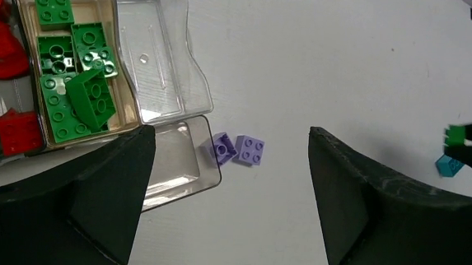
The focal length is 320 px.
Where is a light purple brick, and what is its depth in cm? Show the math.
Pixel: (249, 146)
Opposite edges: (235, 147), (262, 153)
Apparent size = √((262 - 235)² + (153 - 147)²) = 28 px
Actual size ≈ 3.6 cm
Depth = focal length × actual size / apparent size = 320 × 3.6 / 28 = 41.1 cm
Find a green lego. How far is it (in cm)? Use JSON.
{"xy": [53, 6], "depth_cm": 32.4}
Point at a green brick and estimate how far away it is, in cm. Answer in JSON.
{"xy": [95, 54], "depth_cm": 32.3}
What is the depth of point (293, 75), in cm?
48.7
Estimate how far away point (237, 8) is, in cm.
45.6
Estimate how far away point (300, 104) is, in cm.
48.5
